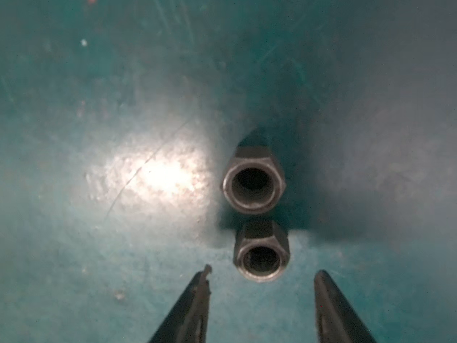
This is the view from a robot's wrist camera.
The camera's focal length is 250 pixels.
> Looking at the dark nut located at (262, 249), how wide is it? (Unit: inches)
about 0.9 inches
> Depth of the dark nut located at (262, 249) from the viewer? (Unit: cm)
about 10.5 centimetres
